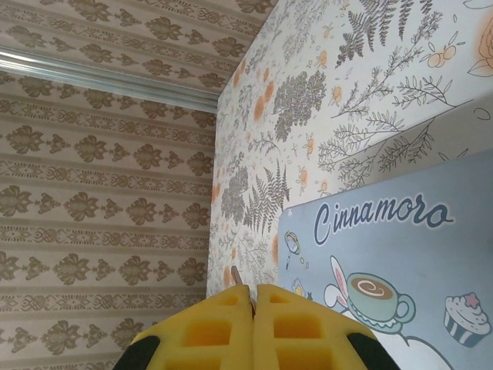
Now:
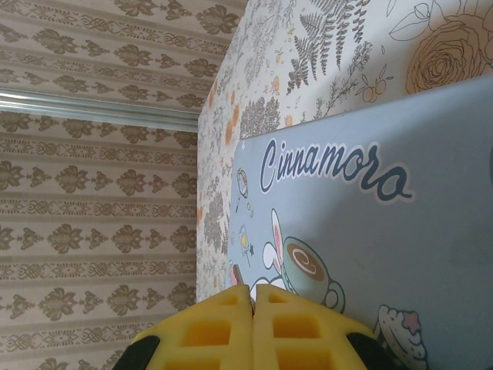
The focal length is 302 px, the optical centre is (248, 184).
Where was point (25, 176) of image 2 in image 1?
[45, 142]
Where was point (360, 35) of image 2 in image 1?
[429, 6]
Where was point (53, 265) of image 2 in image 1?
[68, 231]
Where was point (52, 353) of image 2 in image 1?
[65, 315]
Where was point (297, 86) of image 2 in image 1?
[349, 58]
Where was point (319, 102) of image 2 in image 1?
[375, 71]
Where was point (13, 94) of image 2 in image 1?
[38, 59]
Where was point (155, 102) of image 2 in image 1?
[176, 79]
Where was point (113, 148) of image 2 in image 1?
[132, 121]
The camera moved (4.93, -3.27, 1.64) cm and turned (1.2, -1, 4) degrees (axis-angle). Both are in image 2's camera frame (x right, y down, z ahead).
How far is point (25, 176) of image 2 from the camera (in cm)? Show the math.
Same point in image 1: (45, 142)
Lens distortion: small
Without the rotation = (45, 142) rotated by (-1.2, 1, -4) degrees = (51, 163)
Shift in x = 51 - 25 = 26 px
Pixels from centre = 51 - 248 = -197 px
Depth = (focal length * move right - pixels from centre * move ahead) / shift = (302 * 4.93 - (-197) * 1.64) / 26 = (1488.86 - (-323.08)) / 26 = 1811.94 / 26 = 69.7 cm
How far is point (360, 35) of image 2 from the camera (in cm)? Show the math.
Same point in image 1: (429, 6)
Lens distortion: small
Without the rotation = (429, 6) rotated by (-1.2, 1, -4) degrees = (421, 0)
Shift in x = 421 - 360 = 61 px
Pixels from centre = 421 - 248 = 173 px
Depth = (focal length * move right - pixels from centre * move ahead) / shift = (302 * 4.93 - 173 * 1.64) / 61 = (1488.86 - 283.72) / 61 = 1205.14 / 61 = 19.8 cm
